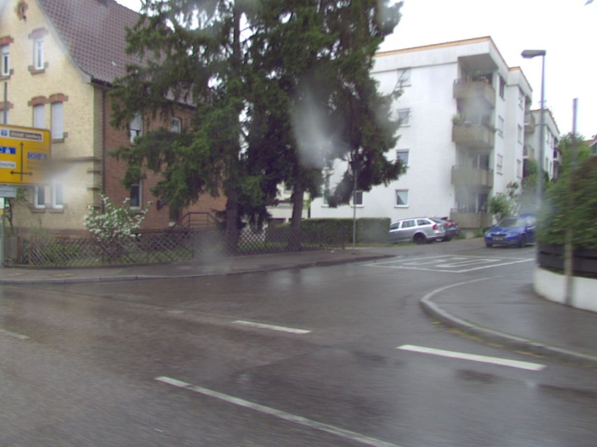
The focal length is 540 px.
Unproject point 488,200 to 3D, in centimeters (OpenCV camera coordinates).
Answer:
(1330, -157, 3860)

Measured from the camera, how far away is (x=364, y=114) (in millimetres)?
19642

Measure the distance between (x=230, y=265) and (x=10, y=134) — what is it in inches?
374

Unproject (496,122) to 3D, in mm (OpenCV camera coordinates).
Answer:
(13696, -6852, 38213)

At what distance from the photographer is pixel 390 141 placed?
20.5 metres

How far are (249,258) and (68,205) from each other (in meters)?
9.35

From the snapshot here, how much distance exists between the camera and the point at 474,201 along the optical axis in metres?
41.9

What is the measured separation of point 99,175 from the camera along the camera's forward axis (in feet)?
72.5

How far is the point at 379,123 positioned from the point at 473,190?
21091 millimetres

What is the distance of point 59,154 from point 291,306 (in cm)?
1708

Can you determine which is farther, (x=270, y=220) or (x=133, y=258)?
(x=270, y=220)

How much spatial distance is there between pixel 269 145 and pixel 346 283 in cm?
630

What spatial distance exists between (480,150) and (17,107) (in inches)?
1168

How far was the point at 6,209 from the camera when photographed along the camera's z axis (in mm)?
24357

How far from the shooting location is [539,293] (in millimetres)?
10294

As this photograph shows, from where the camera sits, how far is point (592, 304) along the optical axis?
318 inches

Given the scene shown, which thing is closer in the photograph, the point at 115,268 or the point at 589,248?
the point at 589,248

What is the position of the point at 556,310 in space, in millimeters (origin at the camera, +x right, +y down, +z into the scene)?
(4154, 1358, 8945)

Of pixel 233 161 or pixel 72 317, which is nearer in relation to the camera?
pixel 233 161

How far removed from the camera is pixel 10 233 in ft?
78.1

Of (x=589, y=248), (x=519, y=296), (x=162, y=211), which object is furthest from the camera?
(x=162, y=211)

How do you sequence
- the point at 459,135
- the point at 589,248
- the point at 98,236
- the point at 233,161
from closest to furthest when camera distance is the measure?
the point at 589,248
the point at 233,161
the point at 98,236
the point at 459,135

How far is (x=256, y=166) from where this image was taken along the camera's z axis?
20792 millimetres
